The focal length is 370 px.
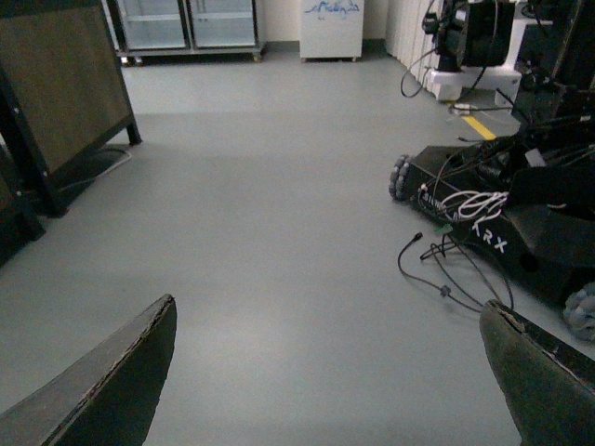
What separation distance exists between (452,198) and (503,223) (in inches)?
6.36

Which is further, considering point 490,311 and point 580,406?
point 490,311

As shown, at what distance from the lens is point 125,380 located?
7.4 centimetres

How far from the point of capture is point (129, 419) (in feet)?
0.253

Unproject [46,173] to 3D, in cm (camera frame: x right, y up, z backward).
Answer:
(-80.4, 17.4, -117.5)

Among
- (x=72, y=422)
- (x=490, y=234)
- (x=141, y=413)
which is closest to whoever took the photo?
(x=72, y=422)

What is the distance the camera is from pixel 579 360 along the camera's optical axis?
0.074 m

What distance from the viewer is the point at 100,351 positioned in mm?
75

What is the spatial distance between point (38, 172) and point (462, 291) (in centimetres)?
126.6

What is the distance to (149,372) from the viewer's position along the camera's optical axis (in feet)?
0.274

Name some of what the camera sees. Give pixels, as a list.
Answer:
- stand (56, 84)

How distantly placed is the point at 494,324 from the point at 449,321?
2.486ft

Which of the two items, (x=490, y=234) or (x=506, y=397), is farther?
(x=490, y=234)

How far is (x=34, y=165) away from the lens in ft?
3.719

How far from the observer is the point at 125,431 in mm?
76

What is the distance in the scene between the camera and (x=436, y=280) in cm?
88.8

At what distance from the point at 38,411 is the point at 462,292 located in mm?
892

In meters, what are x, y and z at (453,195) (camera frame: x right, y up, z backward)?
(0.395, 0.081, -0.939)
